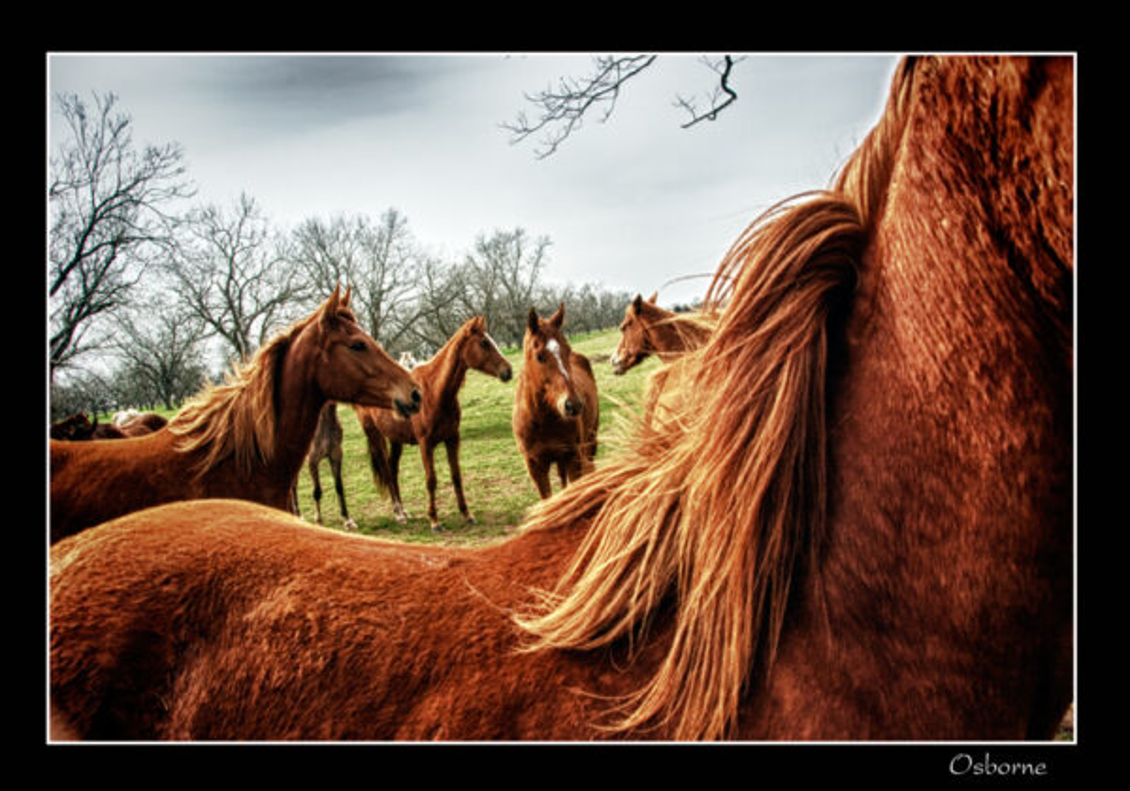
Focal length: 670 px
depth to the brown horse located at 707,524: 88 centimetres
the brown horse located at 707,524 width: 60 centimetres
